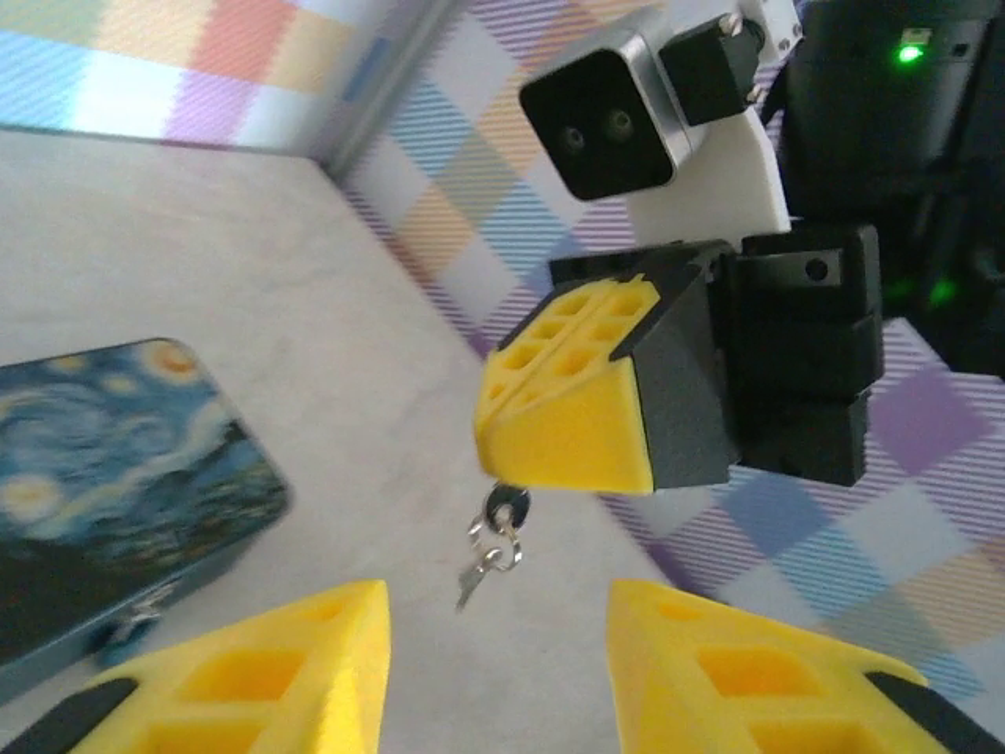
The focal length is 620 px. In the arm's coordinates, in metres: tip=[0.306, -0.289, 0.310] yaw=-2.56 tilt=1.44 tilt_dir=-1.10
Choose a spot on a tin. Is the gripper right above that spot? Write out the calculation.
Tin: pixel (110, 503)
Spot straight below the gripper: below the image
Gap right in the image ≈ -0.063 m
Gap up in the image ≈ 0.141 m
Image right, in the arm's axes = (cos(yaw), sin(yaw)) = (cos(-2.56), sin(-2.56)) = (-0.836, -0.549)
Image up, in the arm's axes = (-sin(yaw), cos(yaw)) = (0.549, -0.836)
Move = gap right * image right + gap up * image up = -0.063 * (-0.836, -0.549) + 0.141 * (0.549, -0.836) = (0.130, -0.083) m
Target = tip + move = (0.306, -0.289) + (0.130, -0.083) = (0.436, -0.372) m
Length of the move = sqrt(0.130^2 + (-0.083)^2) = 0.154 m
Lined up (within 0.02 m)? 0.154 >= 0.02, so no
